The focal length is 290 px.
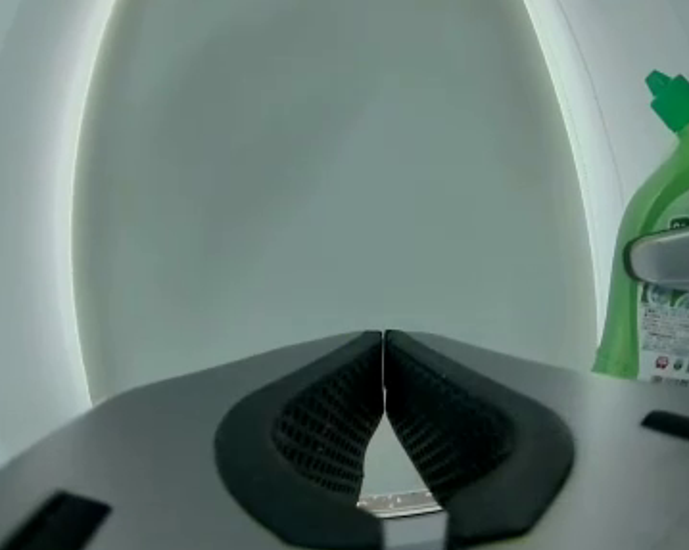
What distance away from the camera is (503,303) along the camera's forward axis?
33.3 centimetres

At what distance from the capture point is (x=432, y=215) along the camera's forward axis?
0.33 m

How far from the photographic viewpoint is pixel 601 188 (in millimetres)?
286

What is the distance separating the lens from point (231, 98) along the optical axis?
14.01 inches

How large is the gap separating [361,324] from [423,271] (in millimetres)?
97

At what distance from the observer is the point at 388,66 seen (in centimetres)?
32.4

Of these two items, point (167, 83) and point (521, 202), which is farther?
point (167, 83)

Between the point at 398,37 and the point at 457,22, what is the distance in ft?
0.34

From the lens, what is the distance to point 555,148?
1.003 feet

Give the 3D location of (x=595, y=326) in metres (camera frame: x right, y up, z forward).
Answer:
(0.333, -0.092, 0.321)

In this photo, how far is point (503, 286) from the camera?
33.1 cm

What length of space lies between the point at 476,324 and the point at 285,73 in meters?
0.43

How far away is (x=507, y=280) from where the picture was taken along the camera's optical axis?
330 millimetres

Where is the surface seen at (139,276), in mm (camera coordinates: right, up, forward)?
(-297, -16, 393)

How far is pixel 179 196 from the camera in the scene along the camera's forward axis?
1.231 ft

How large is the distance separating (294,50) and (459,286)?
403mm

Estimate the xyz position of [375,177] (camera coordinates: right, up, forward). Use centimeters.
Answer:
(3.7, 11.9, 33.9)

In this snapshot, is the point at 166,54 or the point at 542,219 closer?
the point at 542,219

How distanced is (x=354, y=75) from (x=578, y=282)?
41.9 centimetres

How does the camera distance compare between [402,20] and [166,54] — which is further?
[166,54]

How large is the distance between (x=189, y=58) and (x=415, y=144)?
1.300ft
